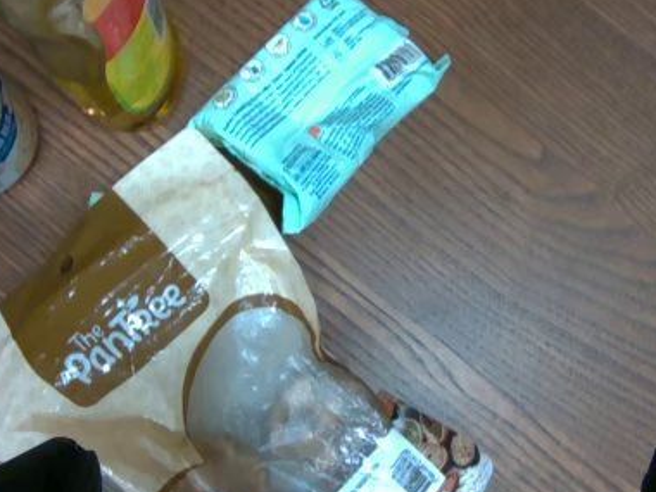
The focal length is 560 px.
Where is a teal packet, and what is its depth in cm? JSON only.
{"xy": [301, 116], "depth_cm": 27.0}
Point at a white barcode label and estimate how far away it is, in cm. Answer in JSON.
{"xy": [404, 59], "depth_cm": 28.5}
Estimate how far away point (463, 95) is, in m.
0.31
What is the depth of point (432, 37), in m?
0.31
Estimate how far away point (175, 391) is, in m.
0.24
